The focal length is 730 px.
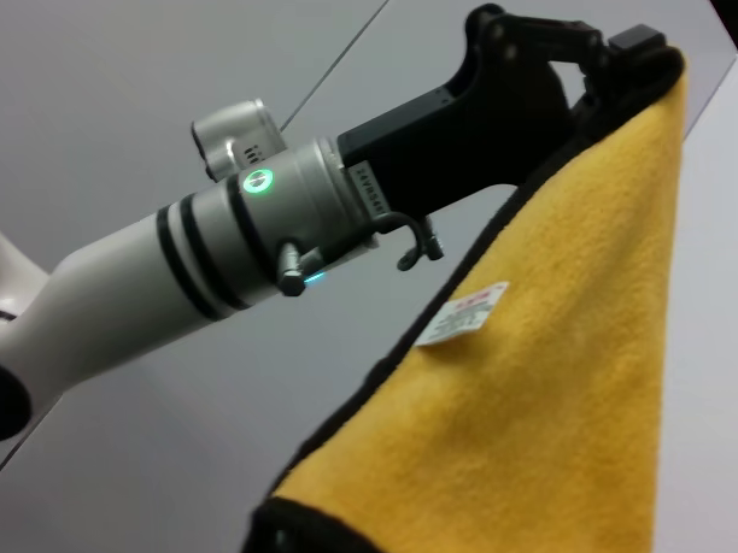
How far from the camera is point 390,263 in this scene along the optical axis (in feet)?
2.358

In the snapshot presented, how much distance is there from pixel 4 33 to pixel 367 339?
39.6 centimetres

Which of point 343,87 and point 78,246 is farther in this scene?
point 343,87

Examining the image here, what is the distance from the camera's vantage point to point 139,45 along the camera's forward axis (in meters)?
0.591

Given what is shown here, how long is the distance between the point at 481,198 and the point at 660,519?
34.9 centimetres

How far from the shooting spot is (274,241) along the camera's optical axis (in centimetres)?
33.6

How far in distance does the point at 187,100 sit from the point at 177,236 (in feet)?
1.013

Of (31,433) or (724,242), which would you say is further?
(724,242)

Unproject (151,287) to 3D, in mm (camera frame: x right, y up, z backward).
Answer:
(-101, -5, -342)

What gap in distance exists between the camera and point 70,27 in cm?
56.7

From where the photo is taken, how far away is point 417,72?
0.715m

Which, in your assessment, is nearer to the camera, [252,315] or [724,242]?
[252,315]

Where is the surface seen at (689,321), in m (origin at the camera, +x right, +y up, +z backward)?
(0.316, -0.044, -0.722)

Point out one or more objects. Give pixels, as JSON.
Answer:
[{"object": "white label", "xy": [464, 313]}]

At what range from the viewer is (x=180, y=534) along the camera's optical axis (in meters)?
0.645

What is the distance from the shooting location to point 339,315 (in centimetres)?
69.7

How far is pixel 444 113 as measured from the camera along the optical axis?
0.320 metres

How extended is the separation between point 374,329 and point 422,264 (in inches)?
3.28
